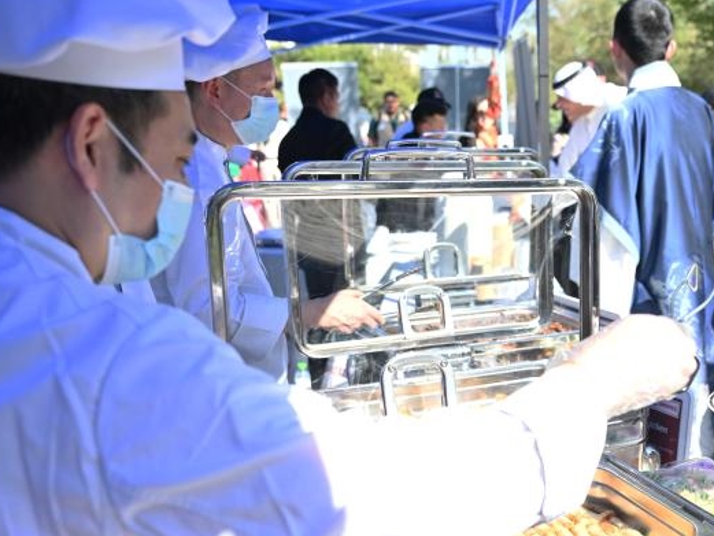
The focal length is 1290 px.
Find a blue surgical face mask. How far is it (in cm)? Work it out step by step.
Location: (165, 237)
Opposite edges: (132, 281), (158, 174)
Span in the image = √((158 − 132)² + (281 − 174)²) = 110 px
Actual span ≈ 10.5 cm
Depth = focal length × actual span ÷ span in the image = 1290 × 10.5 ÷ 110 = 123.1 cm
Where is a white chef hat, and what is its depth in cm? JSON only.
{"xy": [44, 6], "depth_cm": 109.4}
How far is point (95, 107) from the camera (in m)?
1.135
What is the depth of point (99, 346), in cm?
107.2
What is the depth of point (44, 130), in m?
1.133
